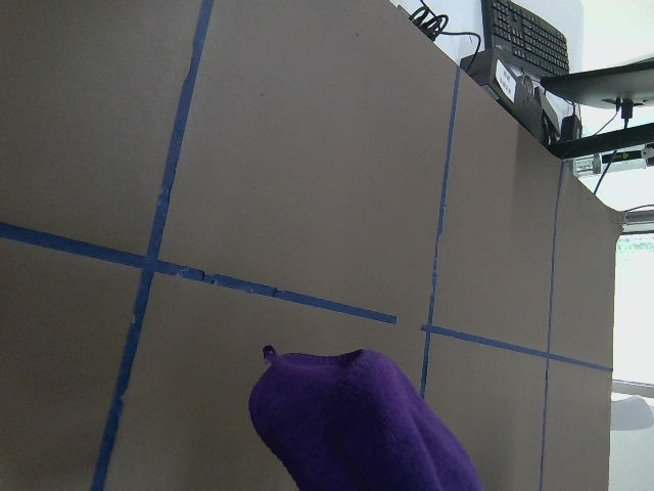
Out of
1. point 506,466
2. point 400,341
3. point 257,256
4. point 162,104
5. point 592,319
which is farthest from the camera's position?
point 592,319

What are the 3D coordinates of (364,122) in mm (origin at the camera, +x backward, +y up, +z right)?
(-568, 151, 44)

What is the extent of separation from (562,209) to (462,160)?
0.40 m

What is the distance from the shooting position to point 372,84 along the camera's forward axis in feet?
1.91

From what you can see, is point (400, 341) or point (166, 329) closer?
point (166, 329)

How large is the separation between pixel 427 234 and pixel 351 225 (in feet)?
0.50

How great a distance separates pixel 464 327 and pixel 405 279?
15.9 cm

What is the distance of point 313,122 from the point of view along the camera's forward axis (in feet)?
1.67

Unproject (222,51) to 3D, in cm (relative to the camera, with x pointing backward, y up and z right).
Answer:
(-43.5, 18.0, -9.6)

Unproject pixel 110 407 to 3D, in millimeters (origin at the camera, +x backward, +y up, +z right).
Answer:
(-353, -118, -161)

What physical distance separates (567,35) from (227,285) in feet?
4.57

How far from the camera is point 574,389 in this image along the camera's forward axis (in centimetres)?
100.1

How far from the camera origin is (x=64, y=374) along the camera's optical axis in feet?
1.09

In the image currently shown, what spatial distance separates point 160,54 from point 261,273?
208 millimetres

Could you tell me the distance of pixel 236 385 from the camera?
0.43 metres

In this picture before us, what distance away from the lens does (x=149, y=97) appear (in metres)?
0.39

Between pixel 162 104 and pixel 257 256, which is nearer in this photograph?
pixel 162 104

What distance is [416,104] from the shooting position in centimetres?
64.4

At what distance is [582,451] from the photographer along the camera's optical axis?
1017 mm

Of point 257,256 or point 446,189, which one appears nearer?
point 257,256

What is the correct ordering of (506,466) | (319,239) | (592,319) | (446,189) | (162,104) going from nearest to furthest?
(162,104) → (319,239) → (446,189) → (506,466) → (592,319)

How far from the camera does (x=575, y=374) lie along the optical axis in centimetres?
100.9

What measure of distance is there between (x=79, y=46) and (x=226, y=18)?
0.14 metres
